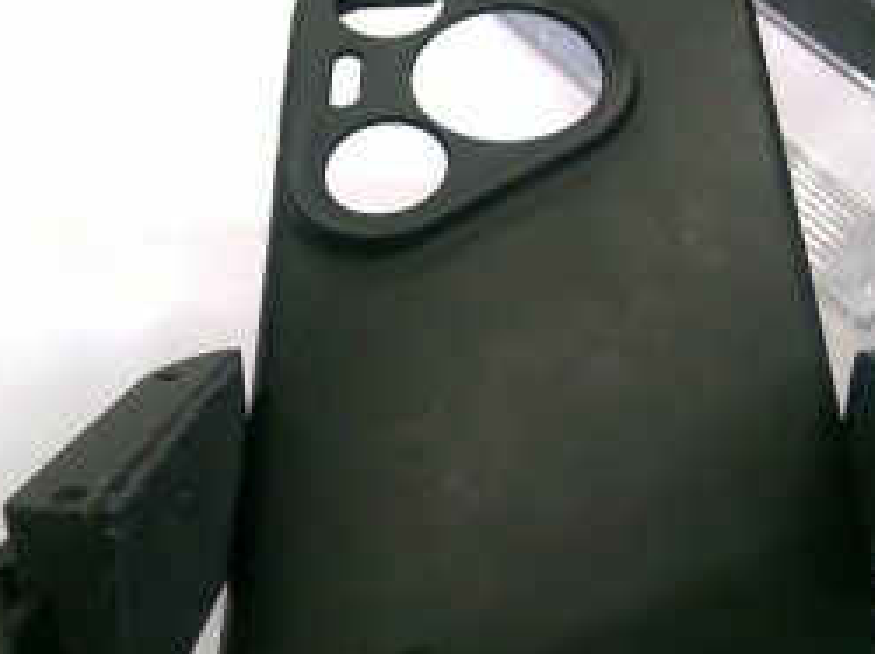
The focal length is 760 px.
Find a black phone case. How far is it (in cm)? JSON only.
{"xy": [554, 610], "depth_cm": 8.5}
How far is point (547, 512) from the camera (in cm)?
8.9
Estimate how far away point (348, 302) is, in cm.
10.2
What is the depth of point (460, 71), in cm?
32.7
